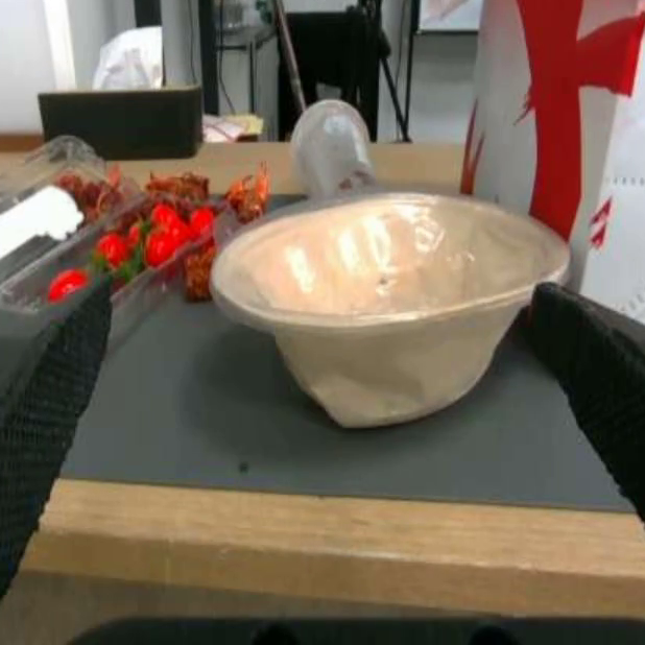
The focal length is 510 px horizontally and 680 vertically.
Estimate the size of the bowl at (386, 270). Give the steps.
Physical size ≈ 13.8 cm
Opposite edges: (317, 203), (487, 367)
Size in the image = sqrt((487 - 317)^2 + (367 - 203)^2) = 236 px
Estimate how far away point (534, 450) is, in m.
0.267
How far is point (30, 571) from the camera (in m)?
0.246
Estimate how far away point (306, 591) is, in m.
0.226
